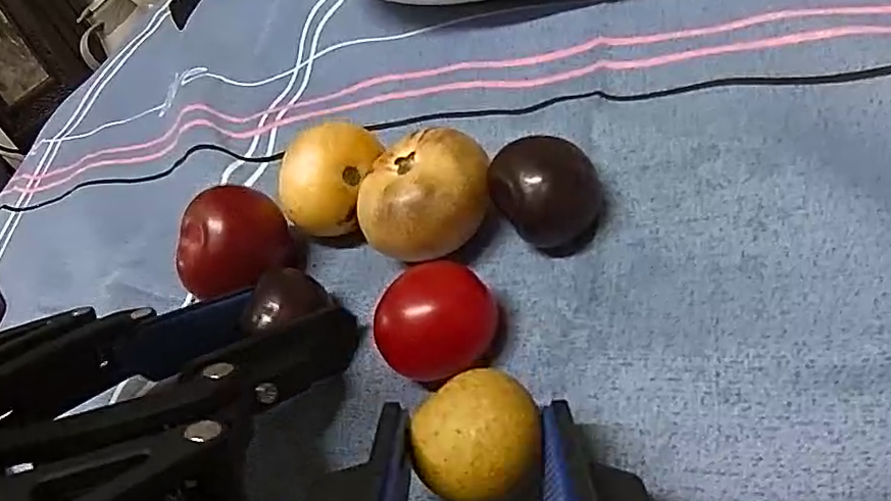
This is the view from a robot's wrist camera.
In a y-up frame laid over the photo, is the y component of the offset vector from the cherry tomato @ (439, 312) toward the yellow-green fruit @ (474, 437) positive or negative? negative
Cropping in from just one edge, from which edge, bottom or top, would the yellow-green fruit @ (474, 437) survive longer than the cherry tomato @ (439, 312)? top
